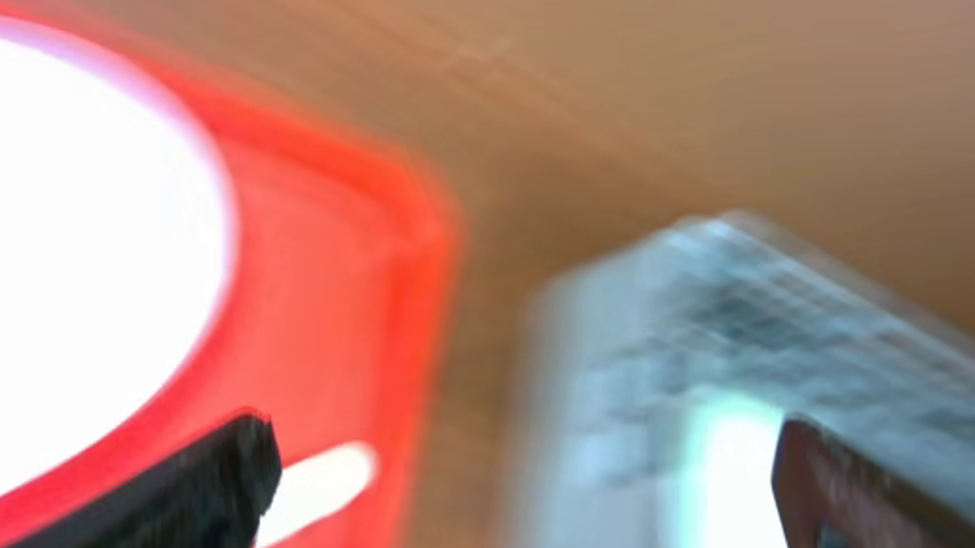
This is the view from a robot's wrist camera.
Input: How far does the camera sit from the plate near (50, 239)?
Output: 253 mm
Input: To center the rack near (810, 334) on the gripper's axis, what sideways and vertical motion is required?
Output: right: 175 mm and down: 146 mm
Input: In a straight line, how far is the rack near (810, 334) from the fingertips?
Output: 329 mm
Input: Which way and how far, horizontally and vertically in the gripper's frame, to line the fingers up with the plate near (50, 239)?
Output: left: 196 mm and down: 42 mm
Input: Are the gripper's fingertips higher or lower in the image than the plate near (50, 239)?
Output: lower
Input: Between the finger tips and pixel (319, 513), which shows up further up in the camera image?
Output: the finger tips
